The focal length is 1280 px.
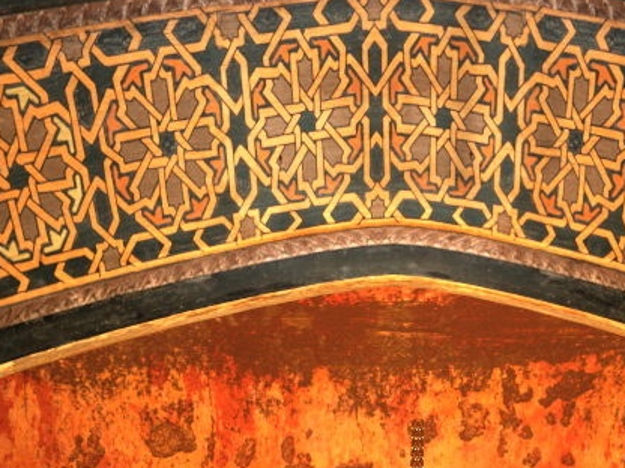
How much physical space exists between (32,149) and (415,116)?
3.37ft

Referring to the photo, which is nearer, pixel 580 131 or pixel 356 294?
pixel 580 131

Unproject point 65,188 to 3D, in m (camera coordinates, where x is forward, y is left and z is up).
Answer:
(3.54, 0.65, 0.11)

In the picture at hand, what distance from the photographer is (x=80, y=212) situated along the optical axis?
359cm

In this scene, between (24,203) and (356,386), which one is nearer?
(24,203)

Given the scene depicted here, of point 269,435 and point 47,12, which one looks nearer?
point 47,12

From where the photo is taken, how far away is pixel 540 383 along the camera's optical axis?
525 centimetres

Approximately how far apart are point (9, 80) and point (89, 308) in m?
0.72

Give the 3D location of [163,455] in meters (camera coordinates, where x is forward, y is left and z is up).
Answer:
(5.51, 0.62, -0.95)

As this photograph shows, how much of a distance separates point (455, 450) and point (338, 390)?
570mm

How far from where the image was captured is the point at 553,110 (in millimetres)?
3496

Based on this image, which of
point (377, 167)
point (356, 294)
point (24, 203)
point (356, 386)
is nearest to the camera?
point (24, 203)

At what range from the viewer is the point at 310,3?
11.5 feet

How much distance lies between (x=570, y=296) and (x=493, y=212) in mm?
343

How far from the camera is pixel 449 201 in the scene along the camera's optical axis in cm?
379

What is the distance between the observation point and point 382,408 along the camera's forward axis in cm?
537

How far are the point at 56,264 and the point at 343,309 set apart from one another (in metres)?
1.61

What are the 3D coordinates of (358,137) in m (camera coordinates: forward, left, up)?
(3.73, -0.13, 0.27)

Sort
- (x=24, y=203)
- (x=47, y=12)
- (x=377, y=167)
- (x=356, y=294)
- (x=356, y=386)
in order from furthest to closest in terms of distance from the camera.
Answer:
(x=356, y=386)
(x=356, y=294)
(x=377, y=167)
(x=24, y=203)
(x=47, y=12)

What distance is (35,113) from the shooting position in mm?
3409

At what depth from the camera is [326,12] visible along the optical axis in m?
3.52

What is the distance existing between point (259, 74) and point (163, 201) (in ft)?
1.45

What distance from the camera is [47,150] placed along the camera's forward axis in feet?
11.4
